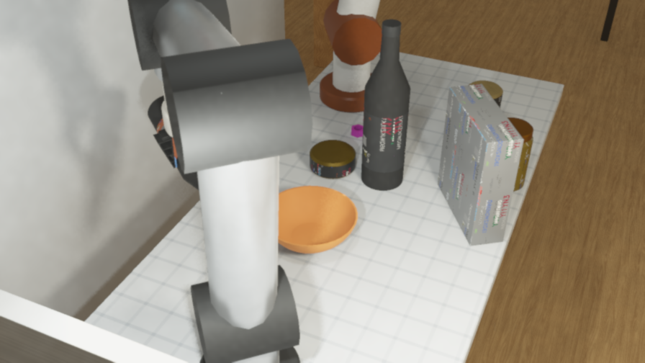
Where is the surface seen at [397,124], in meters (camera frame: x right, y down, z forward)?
(0.124, -0.094, 1.182)

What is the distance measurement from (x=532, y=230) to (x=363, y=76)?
917 millimetres

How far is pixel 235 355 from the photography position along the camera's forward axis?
813 mm

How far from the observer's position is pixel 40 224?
3.779ft

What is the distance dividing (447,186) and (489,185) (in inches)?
6.04

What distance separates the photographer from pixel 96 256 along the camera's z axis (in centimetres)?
131.4

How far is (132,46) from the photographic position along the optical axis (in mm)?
1257

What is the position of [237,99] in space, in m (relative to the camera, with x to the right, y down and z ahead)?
(-0.068, -0.066, 0.569)

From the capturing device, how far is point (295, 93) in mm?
582

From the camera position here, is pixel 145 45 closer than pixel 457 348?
Yes

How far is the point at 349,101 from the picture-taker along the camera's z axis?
145.4cm

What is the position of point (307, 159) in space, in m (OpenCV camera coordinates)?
(-0.029, -0.041, 1.338)

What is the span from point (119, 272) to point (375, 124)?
1.958ft

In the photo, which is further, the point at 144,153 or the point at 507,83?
the point at 507,83

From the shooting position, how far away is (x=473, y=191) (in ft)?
3.610

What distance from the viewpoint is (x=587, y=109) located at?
2665 mm

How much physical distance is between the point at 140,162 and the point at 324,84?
1.356 feet

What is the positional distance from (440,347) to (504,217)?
25.4cm

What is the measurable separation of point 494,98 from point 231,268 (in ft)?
2.412

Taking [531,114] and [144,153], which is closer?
[144,153]

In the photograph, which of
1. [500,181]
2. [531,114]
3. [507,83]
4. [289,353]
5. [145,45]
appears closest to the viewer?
[145,45]

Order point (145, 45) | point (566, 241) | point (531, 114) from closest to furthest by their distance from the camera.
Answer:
point (145, 45)
point (531, 114)
point (566, 241)

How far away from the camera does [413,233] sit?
3.832 feet
